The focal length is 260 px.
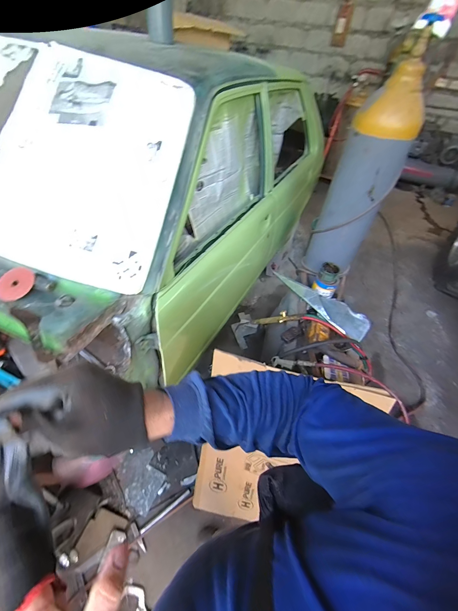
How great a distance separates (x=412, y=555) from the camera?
16.3 cm

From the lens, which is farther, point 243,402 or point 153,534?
point 153,534

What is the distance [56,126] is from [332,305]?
3.943 ft

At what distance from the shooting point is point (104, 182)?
681 mm

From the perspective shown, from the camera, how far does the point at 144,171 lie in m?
0.688

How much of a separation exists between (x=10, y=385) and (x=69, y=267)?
298 millimetres

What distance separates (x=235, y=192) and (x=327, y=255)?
51.8 centimetres

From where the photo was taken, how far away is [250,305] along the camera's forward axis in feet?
7.122

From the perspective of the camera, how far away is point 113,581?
0.223 metres

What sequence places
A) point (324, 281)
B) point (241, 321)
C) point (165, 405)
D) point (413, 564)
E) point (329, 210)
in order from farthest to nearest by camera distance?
point (241, 321), point (324, 281), point (329, 210), point (165, 405), point (413, 564)

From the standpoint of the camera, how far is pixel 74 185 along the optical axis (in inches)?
26.82

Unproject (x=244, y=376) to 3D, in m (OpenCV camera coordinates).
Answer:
(0.022, 0.096, 0.351)

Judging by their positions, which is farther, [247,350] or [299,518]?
[247,350]

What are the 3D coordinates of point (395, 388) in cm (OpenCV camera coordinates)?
(123.6, 61.4, 191.3)

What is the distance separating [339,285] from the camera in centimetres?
130.7

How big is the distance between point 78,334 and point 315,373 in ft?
2.734

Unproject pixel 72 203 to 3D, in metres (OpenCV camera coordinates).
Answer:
(-0.409, -0.265, 0.674)

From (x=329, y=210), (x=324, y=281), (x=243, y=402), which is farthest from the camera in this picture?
(x=324, y=281)

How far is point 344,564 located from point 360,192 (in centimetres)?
109.7

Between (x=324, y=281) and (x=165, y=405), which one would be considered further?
(x=324, y=281)

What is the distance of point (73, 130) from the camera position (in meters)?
0.712

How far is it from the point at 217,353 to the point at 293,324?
0.456 meters

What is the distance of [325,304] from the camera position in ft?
3.991
